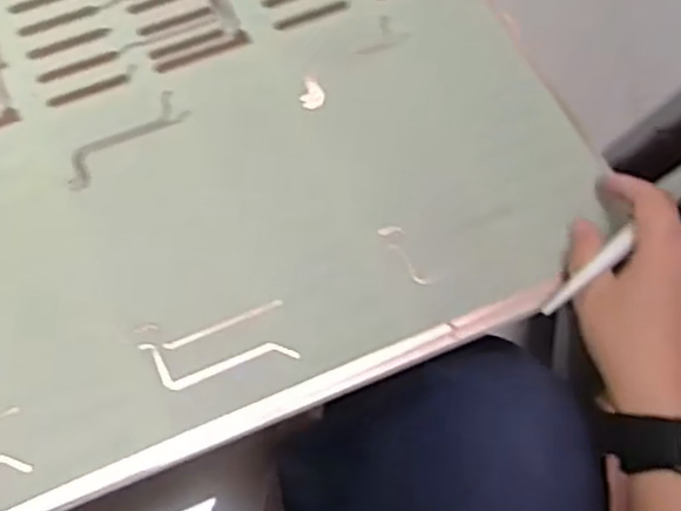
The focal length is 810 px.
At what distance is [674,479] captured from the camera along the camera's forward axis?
42.4 centimetres

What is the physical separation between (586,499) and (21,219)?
343mm

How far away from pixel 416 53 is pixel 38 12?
0.821 ft

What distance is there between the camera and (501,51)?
552 mm

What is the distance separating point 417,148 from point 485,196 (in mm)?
50

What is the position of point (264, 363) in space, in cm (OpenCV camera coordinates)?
(-4.4, 6.0, 45.8)

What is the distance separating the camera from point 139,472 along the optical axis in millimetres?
426

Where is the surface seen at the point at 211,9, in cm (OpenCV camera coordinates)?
(-8.6, -16.3, 52.6)

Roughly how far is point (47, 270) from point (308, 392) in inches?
6.50

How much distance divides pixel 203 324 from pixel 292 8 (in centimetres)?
22.6

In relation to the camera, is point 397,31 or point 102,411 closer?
point 102,411

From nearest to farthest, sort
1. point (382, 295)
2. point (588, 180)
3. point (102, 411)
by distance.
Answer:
point (102, 411), point (382, 295), point (588, 180)

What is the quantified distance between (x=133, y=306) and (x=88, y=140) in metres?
0.109

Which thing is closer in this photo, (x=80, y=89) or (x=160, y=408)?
(x=160, y=408)

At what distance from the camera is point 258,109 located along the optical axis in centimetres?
50.8

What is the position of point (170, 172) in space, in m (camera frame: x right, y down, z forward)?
(-0.104, -0.051, 0.483)

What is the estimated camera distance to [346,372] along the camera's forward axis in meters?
0.467

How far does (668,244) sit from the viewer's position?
481 millimetres

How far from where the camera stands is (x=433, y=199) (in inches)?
20.08

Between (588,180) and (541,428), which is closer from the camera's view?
(541,428)

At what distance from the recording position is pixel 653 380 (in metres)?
0.448

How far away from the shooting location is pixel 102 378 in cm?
43.5

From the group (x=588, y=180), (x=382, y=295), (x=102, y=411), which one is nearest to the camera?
(x=102, y=411)
